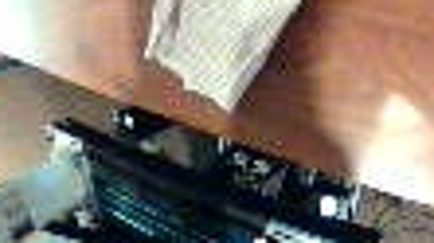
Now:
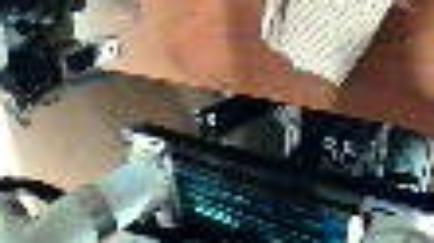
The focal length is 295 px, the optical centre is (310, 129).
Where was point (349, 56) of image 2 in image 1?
[238, 80]
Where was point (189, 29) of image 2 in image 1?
[94, 32]
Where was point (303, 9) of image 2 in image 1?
[194, 23]
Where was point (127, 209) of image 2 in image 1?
[47, 207]
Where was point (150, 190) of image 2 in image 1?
[69, 189]
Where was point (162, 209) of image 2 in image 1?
[82, 209]
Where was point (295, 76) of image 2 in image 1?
[183, 95]
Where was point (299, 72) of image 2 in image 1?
[187, 91]
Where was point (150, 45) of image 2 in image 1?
[60, 45]
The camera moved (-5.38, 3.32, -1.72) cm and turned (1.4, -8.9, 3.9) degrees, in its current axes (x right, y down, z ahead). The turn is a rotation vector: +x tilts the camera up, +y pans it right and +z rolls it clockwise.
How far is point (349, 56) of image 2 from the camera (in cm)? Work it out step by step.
In image 1: (238, 80)
Lens distortion: small
Without the rotation = (238, 80) rotated by (-1.4, 8.9, -3.9) degrees = (282, 92)
Parallax in x = 282 - 349 = -67 px
Pixels from centre = 282 - 310 = -28 px
Depth = (focal length * move right - pixels from centre * move ahead) / parallax = (295 * (-5.38) - (-28) * (-1.72)) / (-67) = (-1587.1 - 48.16) / (-67) = -1635.26 / (-67) = 24.4 cm
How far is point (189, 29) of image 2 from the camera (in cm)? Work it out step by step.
In image 1: (94, 32)
Lens distortion: too large to triangulate
Depth by eye ~ 31.4 cm
